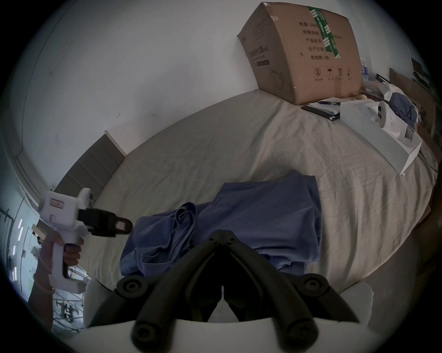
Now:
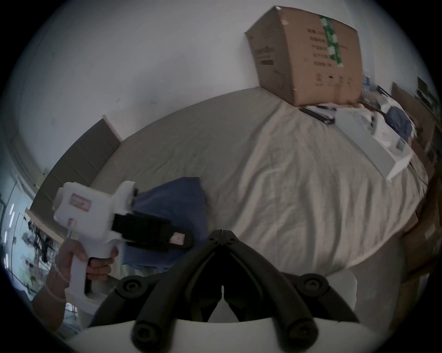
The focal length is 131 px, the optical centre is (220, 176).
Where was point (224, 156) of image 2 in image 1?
[225, 166]
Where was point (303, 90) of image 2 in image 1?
[303, 87]
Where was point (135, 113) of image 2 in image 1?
[137, 126]
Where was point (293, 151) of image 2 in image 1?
[300, 154]
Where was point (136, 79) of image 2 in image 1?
[135, 92]
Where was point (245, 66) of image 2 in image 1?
[241, 69]
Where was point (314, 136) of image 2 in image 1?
[320, 135]
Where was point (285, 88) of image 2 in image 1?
[284, 87]
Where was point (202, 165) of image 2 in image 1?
[203, 177]
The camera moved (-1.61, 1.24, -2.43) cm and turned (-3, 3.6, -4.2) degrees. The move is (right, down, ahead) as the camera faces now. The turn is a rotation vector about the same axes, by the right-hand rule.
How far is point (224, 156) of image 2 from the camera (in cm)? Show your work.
In image 1: (225, 166)
Lens distortion: small
Corrected for the turn = (225, 166) rotated by (3, -3.6, 4.2) degrees = (218, 159)
Shift in x = 218 − 224 = -6 px, too small to triangulate
Estimated depth ≈ 37.1 cm
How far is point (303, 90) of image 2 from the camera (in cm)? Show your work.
In image 1: (303, 87)
Lens distortion: too large to triangulate
Estimated depth ≈ 42.9 cm
